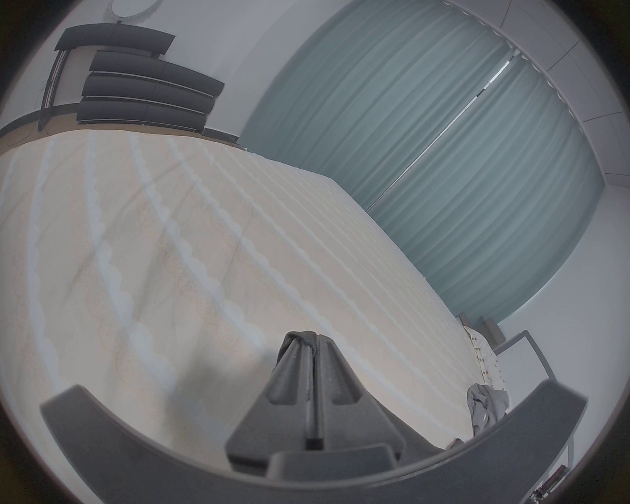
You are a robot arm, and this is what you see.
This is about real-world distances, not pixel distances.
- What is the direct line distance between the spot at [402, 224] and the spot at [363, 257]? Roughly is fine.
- Approximately 1.0 m
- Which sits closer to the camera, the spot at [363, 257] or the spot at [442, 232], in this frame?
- The spot at [363, 257]
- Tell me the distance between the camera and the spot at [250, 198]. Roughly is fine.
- Approximately 0.3 m
